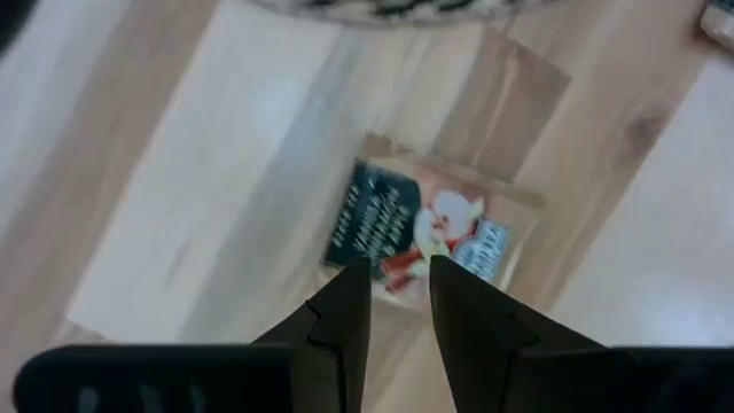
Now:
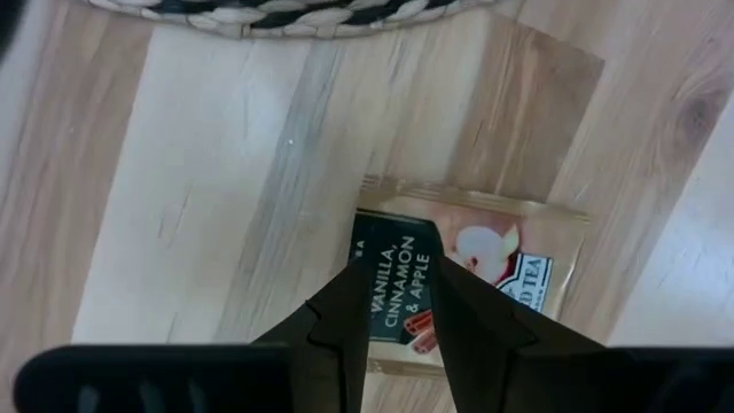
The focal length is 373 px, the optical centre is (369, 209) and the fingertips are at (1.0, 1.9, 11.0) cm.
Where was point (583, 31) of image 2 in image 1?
[559, 51]
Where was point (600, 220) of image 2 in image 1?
[554, 205]
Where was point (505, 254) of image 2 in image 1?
[470, 217]
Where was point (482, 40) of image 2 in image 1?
[476, 46]
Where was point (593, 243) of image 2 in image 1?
[546, 223]
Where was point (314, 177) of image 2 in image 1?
[327, 129]
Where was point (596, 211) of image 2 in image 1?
[553, 196]
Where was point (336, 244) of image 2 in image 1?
[336, 188]
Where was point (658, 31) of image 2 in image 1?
[617, 62]
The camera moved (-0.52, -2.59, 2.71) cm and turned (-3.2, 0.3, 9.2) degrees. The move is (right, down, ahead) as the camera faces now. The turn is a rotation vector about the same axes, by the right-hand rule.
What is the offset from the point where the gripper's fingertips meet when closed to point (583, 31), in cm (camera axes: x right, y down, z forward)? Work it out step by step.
Same point in image 1: (559, 51)
Lens distortion: small
Corrected for the turn = (559, 51) rotated by (3.2, -0.3, -9.2) degrees = (532, -3)
Parallax in x = 532 - 583 = -51 px
Pixels from centre = 532 - 369 = 163 px
Depth = (focal length × move right - pixels from centre × move ahead) / parallax = (373 × (-0.52) - 163 × 2.71) / (-51) = (-193.96 - 441.73) / (-51) = -635.69 / (-51) = 12.5 cm
Right of the camera ≈ 7.3 cm
Down from the camera ≈ -6.1 cm
Offset = (right, down, depth) - fingertips = (7.3, -6.1, 12.5) - (1.0, 1.9, 11.0) = (6.3, -8.0, 1.5) cm
Is that point where the fingertips would close? no
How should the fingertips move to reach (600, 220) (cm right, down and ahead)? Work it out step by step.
Same point in image 1: (554, 205)
Lens distortion: small
Corrected for the turn = (554, 205) rotated by (3.2, -0.3, -9.2) degrees = (548, 155)
Parallax in y = 155 - 220 = -65 px
Pixels from centre = 155 - 209 = -54 px
Depth = (focal length × move down - pixels from centre × move ahead) / parallax = (373 × (-2.59) - (-54) × 2.71) / (-65) = (-966.07 - (-146.34)) / (-65) = -819.73 / (-65) = 12.6 cm
Right of the camera = (x - centre x) × depth / focal length = (600 - 369) × 12.6 / 373 = 7.8 cm
Down from the camera = (y - centre y) × depth / focal length = (220 - 209) × 12.6 / 373 = 0.4 cm
Offset = (right, down, depth) - fingertips = (7.8, 0.4, 12.6) - (1.0, 1.9, 11.0) = (6.8, -1.5, 1.6) cm
Is that point where the fingertips would close? no
